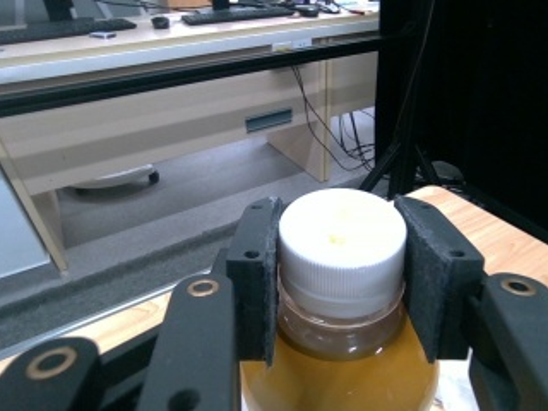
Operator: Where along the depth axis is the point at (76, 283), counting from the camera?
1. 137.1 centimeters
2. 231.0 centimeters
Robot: 1.
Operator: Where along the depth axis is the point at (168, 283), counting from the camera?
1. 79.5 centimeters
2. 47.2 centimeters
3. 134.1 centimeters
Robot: 3.
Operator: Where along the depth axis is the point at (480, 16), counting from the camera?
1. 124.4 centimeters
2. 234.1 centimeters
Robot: 1.
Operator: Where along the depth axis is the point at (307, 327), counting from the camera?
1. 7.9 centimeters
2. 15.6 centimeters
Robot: 1.
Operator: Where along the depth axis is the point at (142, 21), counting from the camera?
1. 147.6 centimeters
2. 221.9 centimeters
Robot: 1.
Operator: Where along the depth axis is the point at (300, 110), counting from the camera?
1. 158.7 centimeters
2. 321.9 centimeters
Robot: 1.
